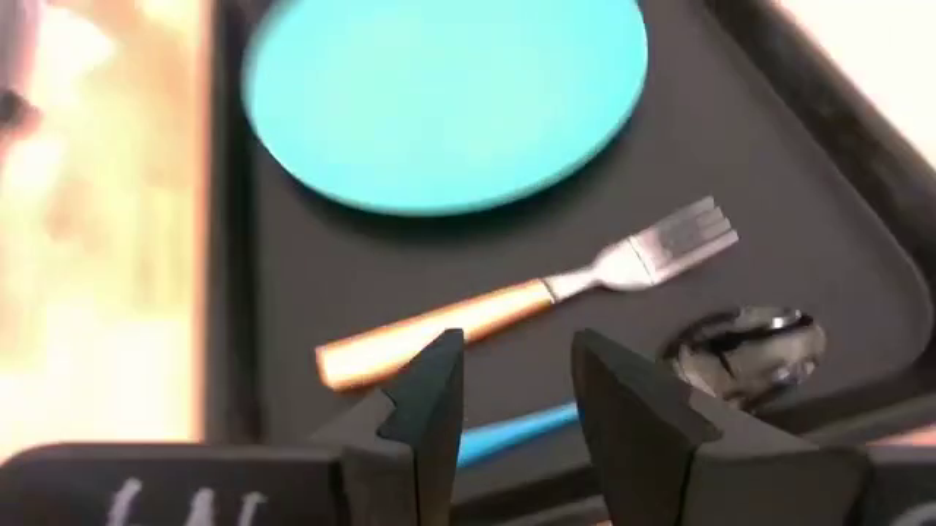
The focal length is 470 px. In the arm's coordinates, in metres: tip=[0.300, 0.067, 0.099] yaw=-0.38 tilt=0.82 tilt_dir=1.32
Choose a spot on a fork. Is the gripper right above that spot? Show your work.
Fork: at (651, 256)
Where the gripper would land: (528, 415)
Error right in the image ≈ 0.063 m
Error up in the image ≈ 0.074 m
Image right, in the arm's axes = (cos(yaw), sin(yaw)) = (cos(-0.38), sin(-0.38)) = (0.929, -0.371)
Image up, in the arm's axes = (-sin(yaw), cos(yaw)) = (0.371, 0.929)
Move = error right × image right + error up × image up = 0.063 × (0.929, -0.371) + 0.074 × (0.371, 0.929) = (0.086, 0.045) m
Goal = tip + move = (0.300, 0.067) + (0.086, 0.045) = (0.386, 0.112) m
Distance to move = √(0.086² + 0.045²) = 0.097 m
Lined up (within 0.02 m)? 0.097 ≥ 0.02, so no
